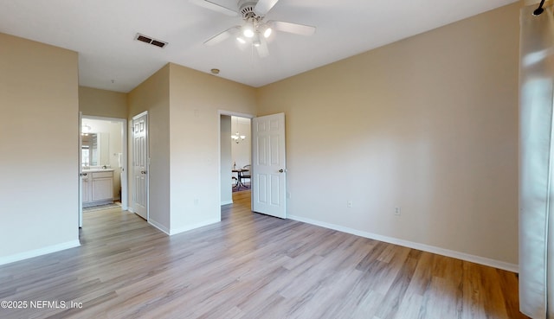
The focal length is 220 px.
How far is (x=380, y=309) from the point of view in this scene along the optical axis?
1788 millimetres

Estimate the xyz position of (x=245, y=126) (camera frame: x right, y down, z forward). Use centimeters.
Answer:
(-145, -151, 1003)

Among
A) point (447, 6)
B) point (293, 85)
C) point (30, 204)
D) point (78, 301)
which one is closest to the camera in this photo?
point (78, 301)

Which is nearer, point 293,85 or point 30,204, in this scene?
point 30,204

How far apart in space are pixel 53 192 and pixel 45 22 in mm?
2073

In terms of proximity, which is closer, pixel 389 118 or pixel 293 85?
pixel 389 118

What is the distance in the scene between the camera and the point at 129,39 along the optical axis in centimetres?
280

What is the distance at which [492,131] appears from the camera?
2.37 metres

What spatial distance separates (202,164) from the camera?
154 inches

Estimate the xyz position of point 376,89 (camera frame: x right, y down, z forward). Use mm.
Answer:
(1451, -1018, 3170)

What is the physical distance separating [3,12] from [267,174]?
397cm

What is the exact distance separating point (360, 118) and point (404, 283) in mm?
2200

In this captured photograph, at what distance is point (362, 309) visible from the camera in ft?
5.86

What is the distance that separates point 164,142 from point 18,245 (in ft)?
6.90

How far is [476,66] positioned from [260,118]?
11.3ft

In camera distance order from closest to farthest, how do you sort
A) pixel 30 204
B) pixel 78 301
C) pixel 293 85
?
pixel 78 301 < pixel 30 204 < pixel 293 85

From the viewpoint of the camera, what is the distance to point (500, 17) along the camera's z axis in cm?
232

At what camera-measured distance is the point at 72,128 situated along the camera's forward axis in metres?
3.06

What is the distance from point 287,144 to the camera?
4336mm

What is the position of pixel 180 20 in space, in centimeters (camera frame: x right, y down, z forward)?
(-108, -156, 244)

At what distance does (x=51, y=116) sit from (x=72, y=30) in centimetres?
116

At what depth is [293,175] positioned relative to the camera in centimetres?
425
